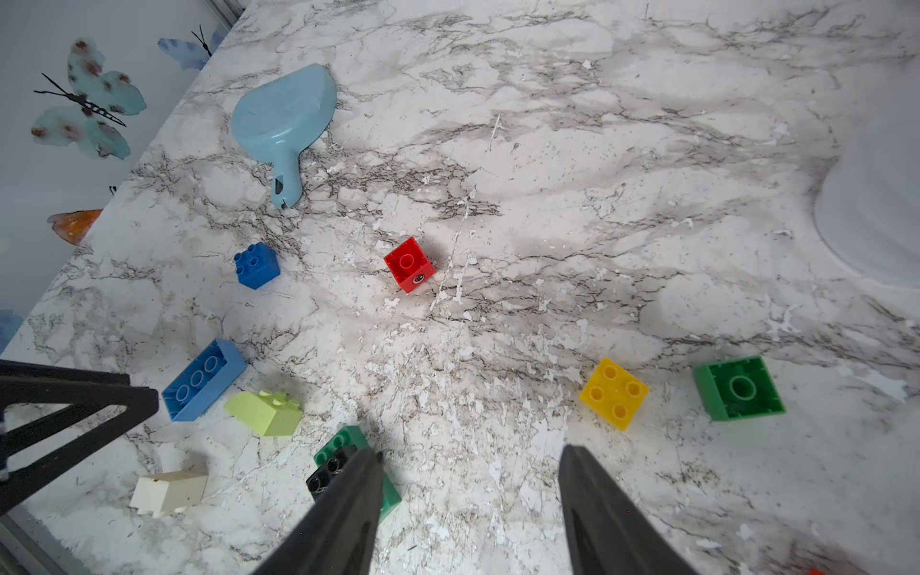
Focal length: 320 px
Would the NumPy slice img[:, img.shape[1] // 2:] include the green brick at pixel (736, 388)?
yes

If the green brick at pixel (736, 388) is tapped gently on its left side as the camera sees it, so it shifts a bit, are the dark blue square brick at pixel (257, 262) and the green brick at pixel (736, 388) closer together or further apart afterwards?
further apart

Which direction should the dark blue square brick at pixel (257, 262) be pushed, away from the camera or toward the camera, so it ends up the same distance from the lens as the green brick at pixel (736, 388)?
toward the camera

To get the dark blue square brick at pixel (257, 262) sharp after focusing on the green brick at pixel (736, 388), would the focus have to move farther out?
yes

